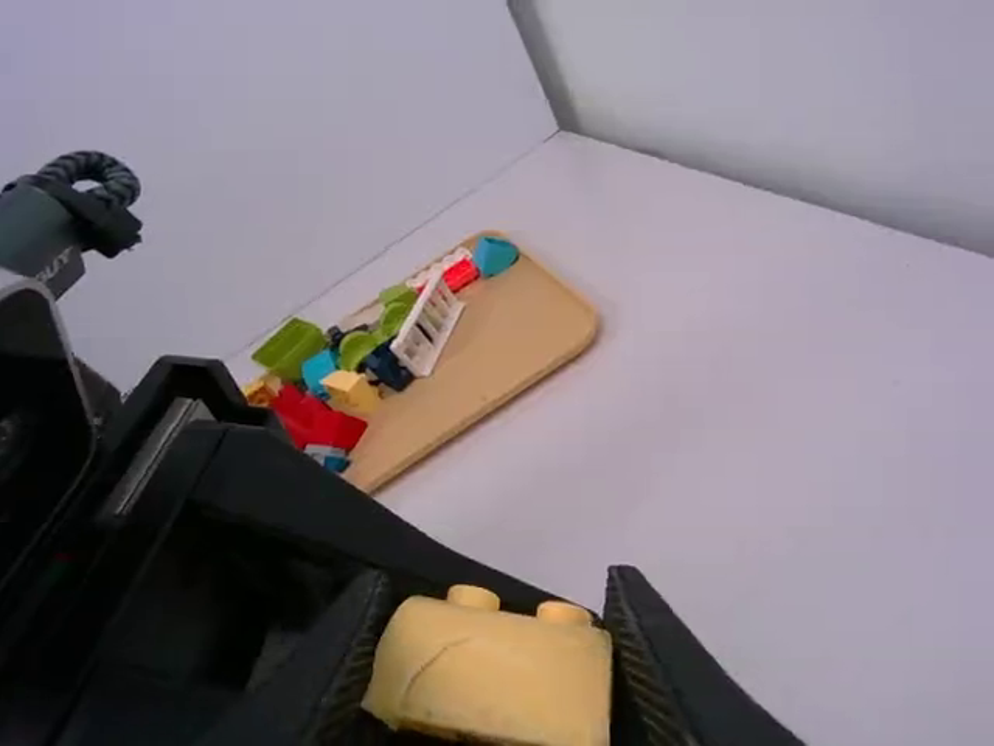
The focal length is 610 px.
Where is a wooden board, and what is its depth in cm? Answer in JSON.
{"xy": [536, 327], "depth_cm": 51.5}
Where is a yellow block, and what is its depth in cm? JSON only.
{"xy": [496, 676], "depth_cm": 8.1}
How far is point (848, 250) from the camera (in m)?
0.418
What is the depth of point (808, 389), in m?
0.354
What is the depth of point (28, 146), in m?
0.591
